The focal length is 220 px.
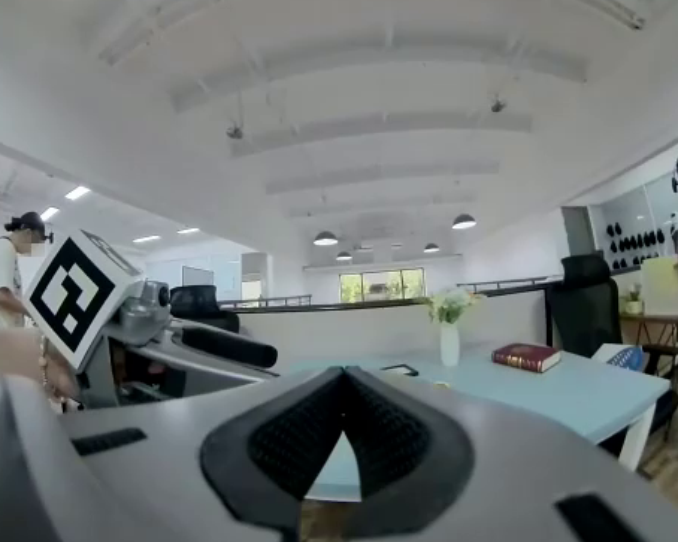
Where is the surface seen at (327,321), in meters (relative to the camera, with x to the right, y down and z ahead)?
(-0.058, 0.262, 1.146)

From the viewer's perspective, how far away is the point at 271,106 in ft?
8.551

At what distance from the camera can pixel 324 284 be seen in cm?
648.3

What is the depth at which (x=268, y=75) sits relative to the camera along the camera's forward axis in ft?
6.648

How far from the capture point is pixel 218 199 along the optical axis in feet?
11.861

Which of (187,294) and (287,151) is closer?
(187,294)

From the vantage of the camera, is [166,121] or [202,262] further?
[202,262]

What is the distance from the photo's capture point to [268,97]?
93.01 inches

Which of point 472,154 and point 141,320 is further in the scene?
point 472,154

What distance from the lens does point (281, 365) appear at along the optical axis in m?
1.160

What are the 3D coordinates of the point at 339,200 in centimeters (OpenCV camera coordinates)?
(1.6, -169.7, 527.2)

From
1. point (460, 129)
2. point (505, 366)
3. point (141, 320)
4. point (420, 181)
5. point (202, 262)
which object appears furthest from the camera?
point (202, 262)

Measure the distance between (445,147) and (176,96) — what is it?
440.0 centimetres

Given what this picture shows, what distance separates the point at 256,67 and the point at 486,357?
3.274 metres

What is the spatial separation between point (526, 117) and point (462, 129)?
4.155ft

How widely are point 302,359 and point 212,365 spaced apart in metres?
1.069

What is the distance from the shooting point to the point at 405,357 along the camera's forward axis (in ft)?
3.226

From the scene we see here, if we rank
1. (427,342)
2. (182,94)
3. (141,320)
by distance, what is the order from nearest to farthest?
(141,320), (427,342), (182,94)

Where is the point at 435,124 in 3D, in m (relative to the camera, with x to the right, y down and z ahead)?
(1.546, -2.342, 3.027)

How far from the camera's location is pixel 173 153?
250.0 centimetres

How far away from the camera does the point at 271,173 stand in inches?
167.42

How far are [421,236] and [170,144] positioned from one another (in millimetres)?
6512

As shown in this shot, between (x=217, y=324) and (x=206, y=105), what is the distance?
2.926 meters
